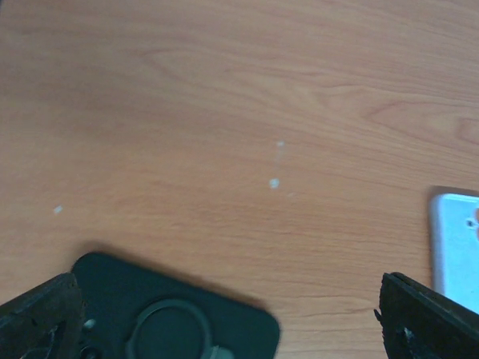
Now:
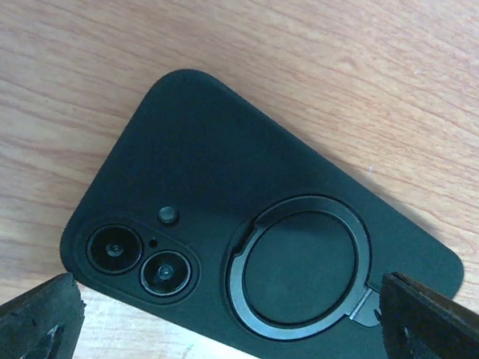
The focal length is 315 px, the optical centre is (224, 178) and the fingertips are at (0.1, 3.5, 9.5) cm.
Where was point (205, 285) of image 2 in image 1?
out of view
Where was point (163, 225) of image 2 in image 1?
[87, 331]
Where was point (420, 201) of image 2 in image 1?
[245, 286]
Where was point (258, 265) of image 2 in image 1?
[142, 344]
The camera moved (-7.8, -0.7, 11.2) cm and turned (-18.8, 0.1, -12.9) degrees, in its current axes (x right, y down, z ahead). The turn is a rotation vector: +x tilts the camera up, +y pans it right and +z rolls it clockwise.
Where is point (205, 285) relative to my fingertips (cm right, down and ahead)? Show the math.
Same point in image 1: out of view, so can't triangulate
Estimated depth ≈ 10.2 cm
Right of the camera = (x - centre x) * depth / focal length = (205 - 224) * 10.2 / 315 = -0.6 cm
Down from the camera = (y - centre y) * depth / focal length = (285 - 178) * 10.2 / 315 = 3.5 cm
Offset = (right, down, depth) - fingertips = (-0.6, 3.5, 10.2) - (0.1, 3.5, 9.5) = (-0.7, 0.0, 0.7) cm
If I closed now, would that point be between the fingertips? maybe
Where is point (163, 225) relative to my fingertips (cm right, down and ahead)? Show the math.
Same point in image 1: (87, 331)
Lens distortion: small
With the camera's turn undone = (87, 331) rotated by (18.8, -0.1, 12.9) degrees = (80, 188)
Parallax in x = 80 - 163 = -83 px
Pixels from centre = 80 - 224 = -144 px
Depth = (focal length * move right - pixels from centre * move ahead) / parallax = (315 * (-7.8) - (-144) * 11.2) / (-83) = (-2457 - (-1612.8)) / (-83) = -844.2 / (-83) = 10.2 cm
Right of the camera = (x - centre x) * depth / focal length = (163 - 224) * 10.2 / 315 = -2.0 cm
Down from the camera = (y - centre y) * depth / focal length = (225 - 178) * 10.2 / 315 = 1.5 cm
Offset = (right, down, depth) - fingertips = (-2.0, 1.5, 10.2) - (0.1, 3.5, 9.5) = (-2.1, -2.0, 0.7) cm
If I closed now, would that point be between the fingertips? maybe
